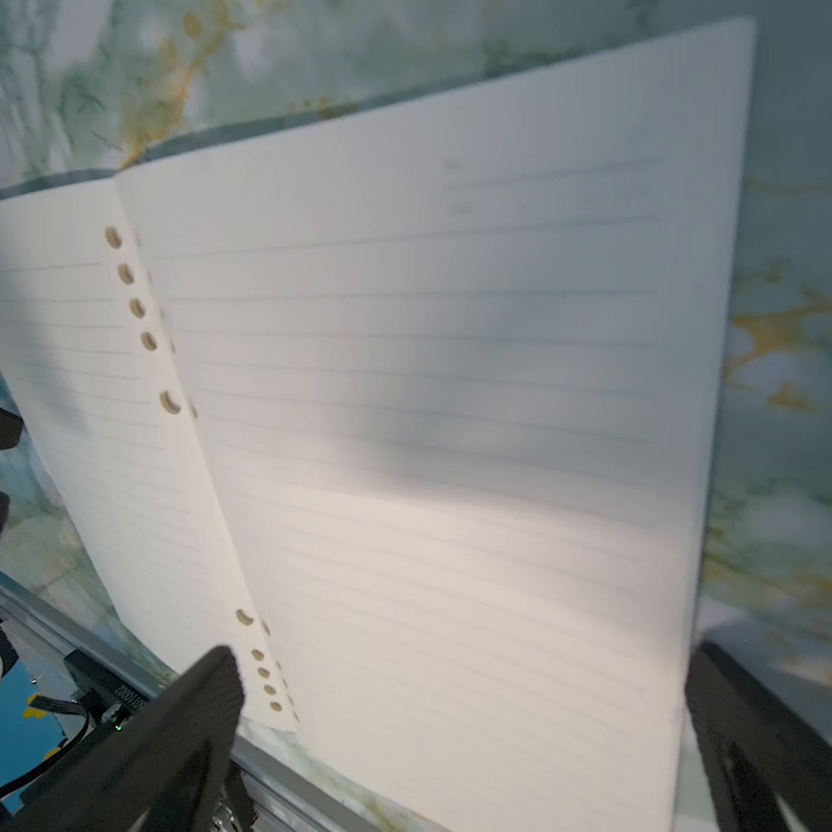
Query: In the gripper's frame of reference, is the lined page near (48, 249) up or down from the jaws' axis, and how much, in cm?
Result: up by 6.3 centimeters
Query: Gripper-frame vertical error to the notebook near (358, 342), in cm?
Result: up by 5.4 centimeters
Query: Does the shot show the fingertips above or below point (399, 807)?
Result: above
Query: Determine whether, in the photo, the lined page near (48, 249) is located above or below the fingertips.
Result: above
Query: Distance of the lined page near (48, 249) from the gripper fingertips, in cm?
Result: 17.6 centimeters
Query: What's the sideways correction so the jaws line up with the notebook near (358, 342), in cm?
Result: left by 2.0 centimeters
